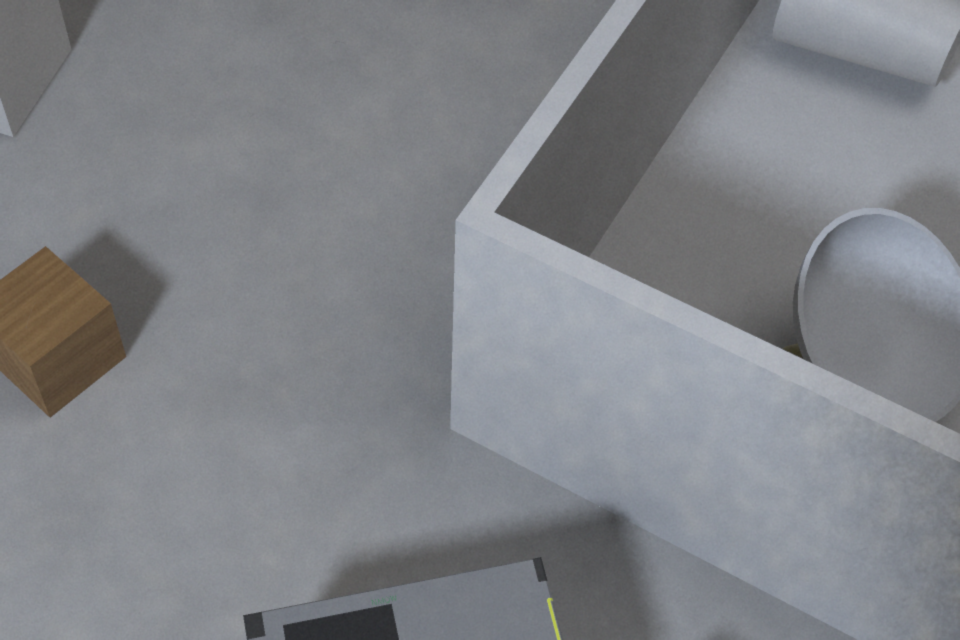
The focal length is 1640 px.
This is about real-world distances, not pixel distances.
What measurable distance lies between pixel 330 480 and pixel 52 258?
17.1cm

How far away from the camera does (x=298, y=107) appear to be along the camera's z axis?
0.903m

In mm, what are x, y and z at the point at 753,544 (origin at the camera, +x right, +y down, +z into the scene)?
(121, 99, 725)

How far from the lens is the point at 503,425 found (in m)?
0.764

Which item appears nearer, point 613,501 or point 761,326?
point 613,501

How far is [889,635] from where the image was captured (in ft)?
2.373

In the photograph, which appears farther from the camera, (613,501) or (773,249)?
(773,249)

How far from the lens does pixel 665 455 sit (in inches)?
27.81

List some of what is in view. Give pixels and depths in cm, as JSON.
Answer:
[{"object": "cube", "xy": [54, 332], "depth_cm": 76.2}]

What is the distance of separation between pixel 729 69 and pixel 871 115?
0.271 ft

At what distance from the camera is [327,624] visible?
656 mm

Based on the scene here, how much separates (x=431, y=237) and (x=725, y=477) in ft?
0.772

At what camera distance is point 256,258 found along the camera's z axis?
847 millimetres

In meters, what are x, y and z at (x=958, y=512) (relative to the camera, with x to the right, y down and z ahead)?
(0.182, 0.073, 0.624)

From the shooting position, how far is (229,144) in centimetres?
88.7

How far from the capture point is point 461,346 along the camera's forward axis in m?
0.728

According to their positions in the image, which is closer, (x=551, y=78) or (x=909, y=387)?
(x=909, y=387)

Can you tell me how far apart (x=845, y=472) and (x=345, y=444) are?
25.4 centimetres
